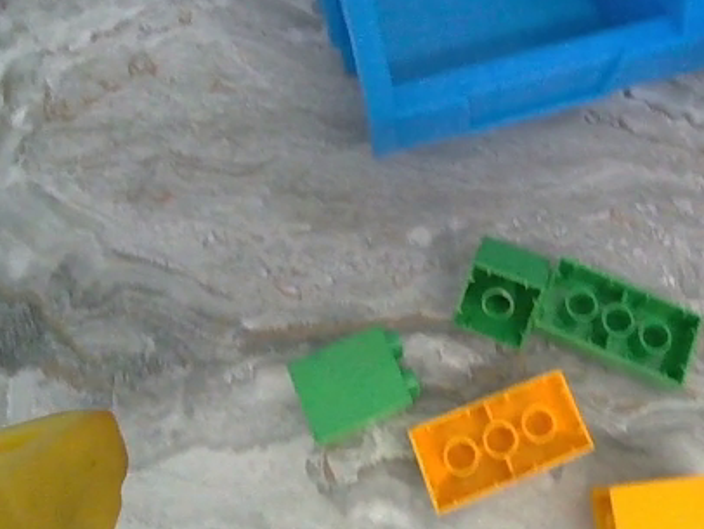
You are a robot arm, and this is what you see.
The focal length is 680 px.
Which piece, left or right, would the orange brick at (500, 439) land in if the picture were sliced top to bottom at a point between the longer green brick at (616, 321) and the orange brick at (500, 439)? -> left
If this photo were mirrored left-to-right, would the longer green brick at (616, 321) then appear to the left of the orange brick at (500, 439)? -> yes
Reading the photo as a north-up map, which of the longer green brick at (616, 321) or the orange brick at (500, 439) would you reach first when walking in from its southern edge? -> the orange brick
